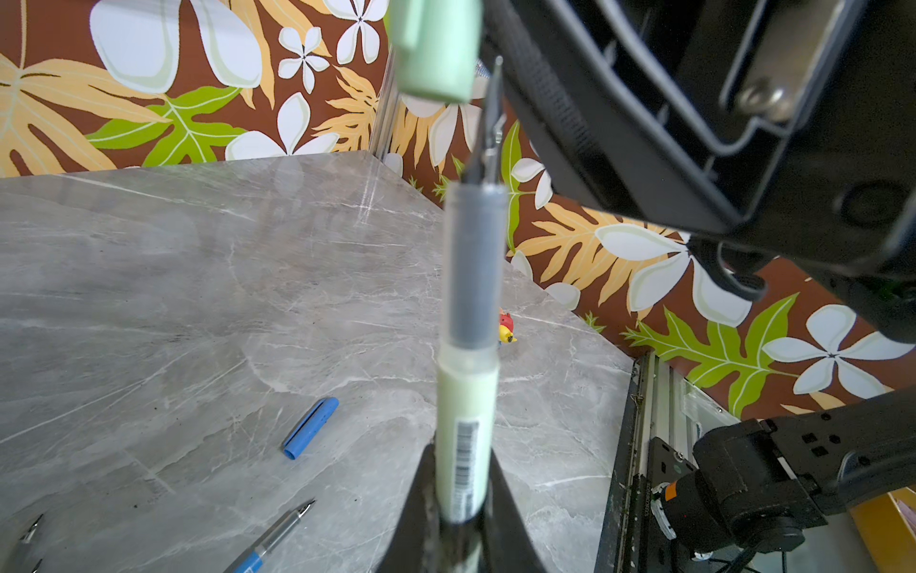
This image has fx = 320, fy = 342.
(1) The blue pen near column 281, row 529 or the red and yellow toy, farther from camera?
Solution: red and yellow toy
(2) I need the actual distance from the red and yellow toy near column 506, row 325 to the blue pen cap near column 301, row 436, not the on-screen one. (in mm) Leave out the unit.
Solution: 277
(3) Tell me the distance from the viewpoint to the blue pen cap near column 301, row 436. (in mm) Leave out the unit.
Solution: 280
